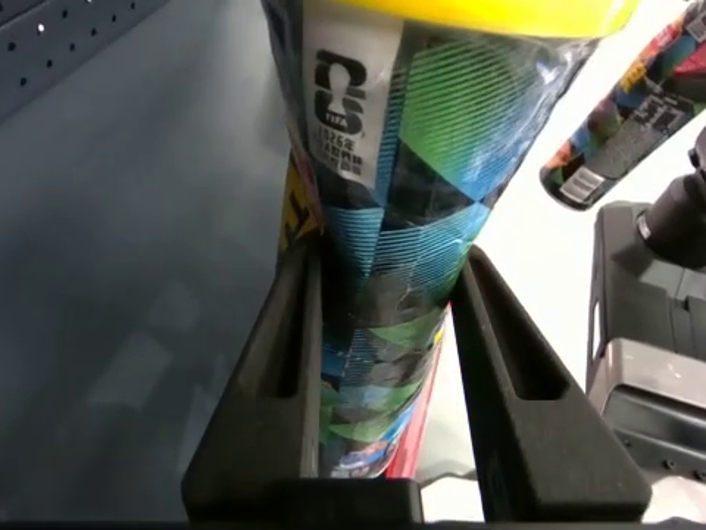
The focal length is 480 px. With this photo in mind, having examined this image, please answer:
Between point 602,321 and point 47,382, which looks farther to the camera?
point 602,321

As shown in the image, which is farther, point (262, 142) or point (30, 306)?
point (262, 142)

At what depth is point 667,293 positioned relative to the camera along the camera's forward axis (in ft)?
1.566

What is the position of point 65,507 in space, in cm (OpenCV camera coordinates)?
(-11.8, 9.9, 19.4)

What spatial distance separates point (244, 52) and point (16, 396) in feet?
1.038

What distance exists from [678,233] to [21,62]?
1.866ft

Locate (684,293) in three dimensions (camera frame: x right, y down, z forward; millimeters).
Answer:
(329, 28, 477)

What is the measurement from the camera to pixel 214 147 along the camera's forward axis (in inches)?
13.08

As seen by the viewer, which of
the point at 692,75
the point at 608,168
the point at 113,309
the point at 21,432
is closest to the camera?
the point at 21,432

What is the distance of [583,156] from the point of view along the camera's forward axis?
436 mm

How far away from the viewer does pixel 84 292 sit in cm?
25.0

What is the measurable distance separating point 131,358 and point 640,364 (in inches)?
16.39

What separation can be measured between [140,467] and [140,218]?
144 millimetres

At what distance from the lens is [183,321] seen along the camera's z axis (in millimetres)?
251

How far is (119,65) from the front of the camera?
0.369m

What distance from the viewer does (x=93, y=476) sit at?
0.202m

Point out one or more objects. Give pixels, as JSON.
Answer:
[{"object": "can", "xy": [394, 280]}]

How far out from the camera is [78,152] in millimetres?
308
